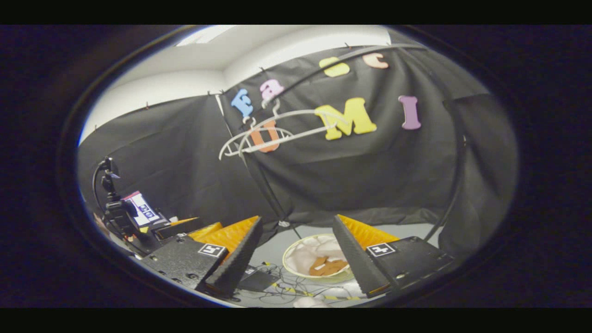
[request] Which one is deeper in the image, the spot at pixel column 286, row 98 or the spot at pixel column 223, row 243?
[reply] the spot at pixel column 286, row 98
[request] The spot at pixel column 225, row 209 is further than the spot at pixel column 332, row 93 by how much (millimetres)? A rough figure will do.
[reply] about 595 millimeters
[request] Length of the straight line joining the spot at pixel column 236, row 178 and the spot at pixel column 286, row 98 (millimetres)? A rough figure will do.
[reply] about 857 millimeters
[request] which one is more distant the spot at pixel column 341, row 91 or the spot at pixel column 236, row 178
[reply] the spot at pixel column 236, row 178
